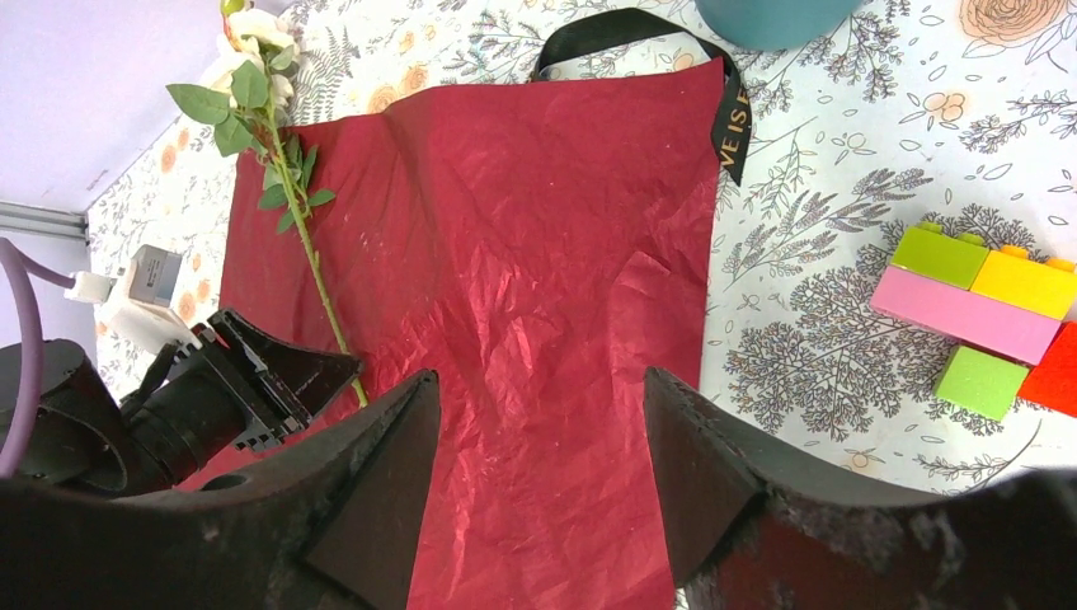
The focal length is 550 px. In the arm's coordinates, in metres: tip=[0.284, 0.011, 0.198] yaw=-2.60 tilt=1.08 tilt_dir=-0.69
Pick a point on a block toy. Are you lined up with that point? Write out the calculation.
Block toy: at (981, 380)
Where the gripper would land, going straight down: (723, 373)
Error right in the image: about 0.114 m
Error up in the image: about -0.003 m
Image right, in the arm's axes = (cos(yaw), sin(yaw)) = (cos(-2.60), sin(-2.60)) = (-0.857, -0.516)
Image up, in the arm's axes = (-sin(yaw), cos(yaw)) = (0.516, -0.857)
Move = error right * image right + error up * image up = 0.114 * (-0.857, -0.516) + (-0.003) * (0.516, -0.857) = (-0.099, -0.056) m
Target = tip + move = (0.284, 0.011) + (-0.099, -0.056) = (0.185, -0.045) m
Distance to move = sqrt((-0.099)^2 + (-0.056)^2) = 0.114 m
Lined up (within 0.02 m)? 0.114 >= 0.02, so no
